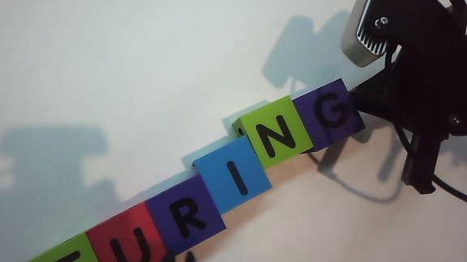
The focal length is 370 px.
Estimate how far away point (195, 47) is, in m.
0.374
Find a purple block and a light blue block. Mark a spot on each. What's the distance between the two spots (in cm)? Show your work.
Purple block: pixel (327, 109), depth ≈ 32.3 cm
Light blue block: pixel (232, 172), depth ≈ 30.9 cm
Difference across the image ≈ 10.0 cm
Depth difference = 32.3 - 30.9 = 1.4 cm
Distance = √(difference across the image² + depth difference²) = √(10.0² + 1.4²) = 10.1 cm
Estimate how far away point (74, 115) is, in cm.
35.5
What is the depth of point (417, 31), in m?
0.242
